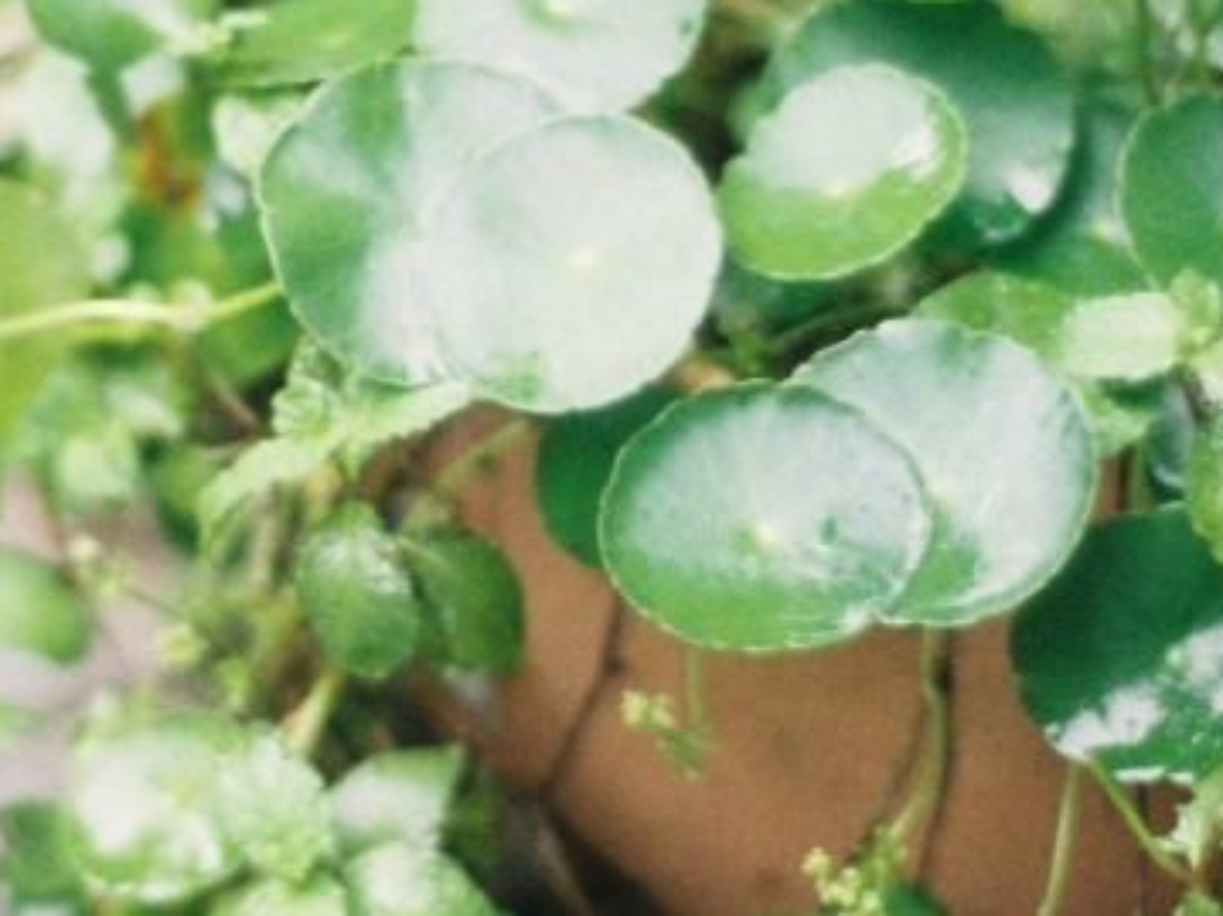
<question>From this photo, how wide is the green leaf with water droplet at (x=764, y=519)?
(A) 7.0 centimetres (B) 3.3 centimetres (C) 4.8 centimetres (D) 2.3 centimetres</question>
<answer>C</answer>
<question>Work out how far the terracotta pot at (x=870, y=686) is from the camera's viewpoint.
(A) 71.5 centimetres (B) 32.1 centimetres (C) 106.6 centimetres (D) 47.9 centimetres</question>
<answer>D</answer>
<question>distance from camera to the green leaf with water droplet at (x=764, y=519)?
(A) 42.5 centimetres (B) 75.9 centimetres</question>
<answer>A</answer>
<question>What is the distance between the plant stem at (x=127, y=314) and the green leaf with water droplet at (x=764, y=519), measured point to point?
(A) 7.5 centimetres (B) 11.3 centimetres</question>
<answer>B</answer>
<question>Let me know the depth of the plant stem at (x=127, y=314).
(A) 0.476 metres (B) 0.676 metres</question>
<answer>A</answer>
